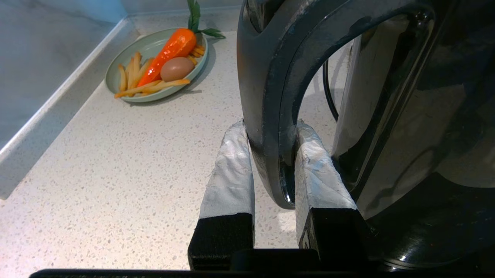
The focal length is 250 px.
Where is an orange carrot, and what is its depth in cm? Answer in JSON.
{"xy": [181, 43], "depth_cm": 44.8}
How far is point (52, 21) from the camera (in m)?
0.420
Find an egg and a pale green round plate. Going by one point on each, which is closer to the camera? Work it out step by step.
Egg: pixel (178, 68), depth ≈ 41.3 cm
Pale green round plate: pixel (150, 43), depth ≈ 51.4 cm
Compare the depths: 41.3 < 51.4
Answer: egg
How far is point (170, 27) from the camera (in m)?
0.508
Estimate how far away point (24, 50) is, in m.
0.388
